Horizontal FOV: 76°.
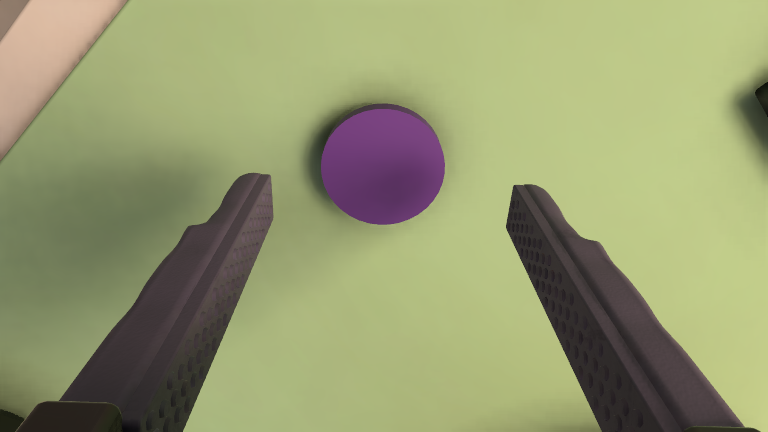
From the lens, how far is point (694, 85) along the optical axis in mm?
213

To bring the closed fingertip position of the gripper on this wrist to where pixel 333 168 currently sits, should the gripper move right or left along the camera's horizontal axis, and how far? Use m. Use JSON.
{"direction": "left", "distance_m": 0.025}

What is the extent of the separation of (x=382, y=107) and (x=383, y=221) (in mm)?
52

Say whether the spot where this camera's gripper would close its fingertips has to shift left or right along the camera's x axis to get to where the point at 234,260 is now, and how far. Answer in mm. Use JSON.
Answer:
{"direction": "left", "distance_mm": 40}

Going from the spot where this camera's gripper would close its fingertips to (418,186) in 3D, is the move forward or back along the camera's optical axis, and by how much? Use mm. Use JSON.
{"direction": "forward", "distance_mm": 50}

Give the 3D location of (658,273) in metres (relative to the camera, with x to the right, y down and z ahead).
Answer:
(0.144, 0.030, 0.257)

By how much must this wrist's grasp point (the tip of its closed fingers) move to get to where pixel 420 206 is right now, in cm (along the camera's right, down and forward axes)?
(1.4, 0.1, 5.4)

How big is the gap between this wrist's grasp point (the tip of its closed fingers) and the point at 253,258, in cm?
5.1

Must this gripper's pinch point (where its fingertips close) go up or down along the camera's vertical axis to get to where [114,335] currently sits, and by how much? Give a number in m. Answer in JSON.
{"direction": "down", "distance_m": 0.027}

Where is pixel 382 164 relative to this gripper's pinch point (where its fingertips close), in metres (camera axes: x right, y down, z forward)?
(-0.003, -0.017, 0.045)

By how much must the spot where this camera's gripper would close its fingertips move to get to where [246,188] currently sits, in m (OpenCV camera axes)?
(-0.045, -0.003, -0.018)

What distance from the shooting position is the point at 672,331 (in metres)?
0.275

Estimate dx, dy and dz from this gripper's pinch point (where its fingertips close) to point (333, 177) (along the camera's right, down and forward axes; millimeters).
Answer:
(-25, -12, 48)

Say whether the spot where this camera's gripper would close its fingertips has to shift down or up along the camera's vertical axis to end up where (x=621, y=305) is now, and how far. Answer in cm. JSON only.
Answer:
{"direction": "down", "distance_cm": 2.4}

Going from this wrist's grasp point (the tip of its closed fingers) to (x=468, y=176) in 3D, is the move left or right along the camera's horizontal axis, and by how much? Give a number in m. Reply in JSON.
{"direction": "right", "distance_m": 0.037}

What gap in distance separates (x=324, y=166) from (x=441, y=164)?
51mm

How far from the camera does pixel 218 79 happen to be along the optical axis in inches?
8.32

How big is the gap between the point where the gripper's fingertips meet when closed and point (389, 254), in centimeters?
8.7

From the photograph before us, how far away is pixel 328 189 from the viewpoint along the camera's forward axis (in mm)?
219

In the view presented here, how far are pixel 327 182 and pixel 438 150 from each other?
5.0 cm
